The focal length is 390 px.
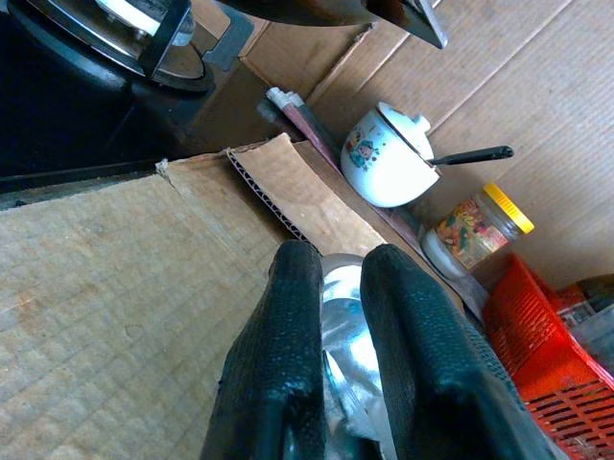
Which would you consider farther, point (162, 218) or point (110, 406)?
point (162, 218)

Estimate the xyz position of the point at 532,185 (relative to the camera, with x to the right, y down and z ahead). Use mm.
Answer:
(304, -54, 525)

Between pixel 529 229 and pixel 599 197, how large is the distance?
127 millimetres

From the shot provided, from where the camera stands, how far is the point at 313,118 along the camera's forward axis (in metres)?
0.567

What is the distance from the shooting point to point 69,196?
15.2 centimetres

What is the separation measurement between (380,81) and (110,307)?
501mm

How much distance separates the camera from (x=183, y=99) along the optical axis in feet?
1.029

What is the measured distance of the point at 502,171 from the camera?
0.531 meters

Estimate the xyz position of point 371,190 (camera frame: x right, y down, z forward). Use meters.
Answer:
(0.077, -0.042, 0.471)

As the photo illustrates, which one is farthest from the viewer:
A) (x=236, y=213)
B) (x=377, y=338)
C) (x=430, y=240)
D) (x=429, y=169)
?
(x=430, y=240)

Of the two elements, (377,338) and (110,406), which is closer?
(377,338)

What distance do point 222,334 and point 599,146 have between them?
539 mm

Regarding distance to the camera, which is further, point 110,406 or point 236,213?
point 236,213

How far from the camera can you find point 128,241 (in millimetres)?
158

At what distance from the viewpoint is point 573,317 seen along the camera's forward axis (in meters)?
0.417

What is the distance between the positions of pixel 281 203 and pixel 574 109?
1.409ft

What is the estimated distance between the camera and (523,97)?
1.637 feet

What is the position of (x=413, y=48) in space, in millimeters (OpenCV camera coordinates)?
(143, -238, 522)

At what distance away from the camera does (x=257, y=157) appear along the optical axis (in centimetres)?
31.1

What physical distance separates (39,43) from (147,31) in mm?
89

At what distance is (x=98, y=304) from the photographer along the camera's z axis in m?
0.130

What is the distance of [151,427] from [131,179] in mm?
121

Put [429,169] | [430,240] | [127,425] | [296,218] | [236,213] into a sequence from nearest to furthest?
[127,425], [236,213], [296,218], [429,169], [430,240]
